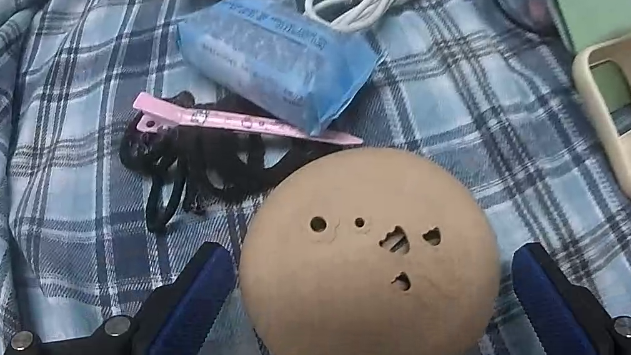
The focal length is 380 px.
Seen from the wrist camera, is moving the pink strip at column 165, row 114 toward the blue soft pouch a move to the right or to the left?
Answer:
Right.
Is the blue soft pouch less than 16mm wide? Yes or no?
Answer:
No.
